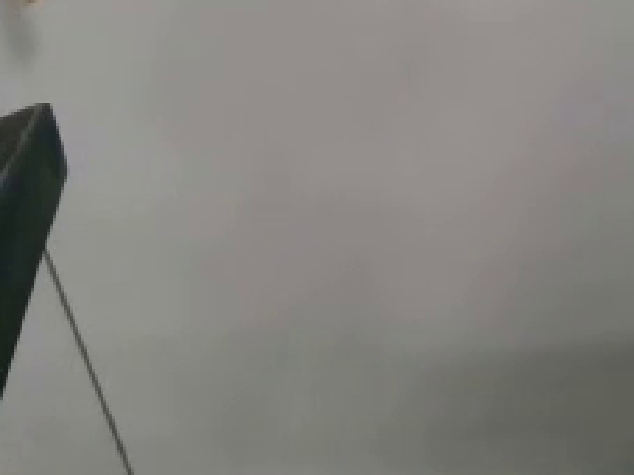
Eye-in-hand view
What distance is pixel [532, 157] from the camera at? 14.9 in
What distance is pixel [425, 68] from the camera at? 13.4 in
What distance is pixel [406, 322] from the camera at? 18.5 in
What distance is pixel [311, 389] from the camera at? 20.3 in
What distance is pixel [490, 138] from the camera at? 14.5 in
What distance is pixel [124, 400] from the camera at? 20.3 in
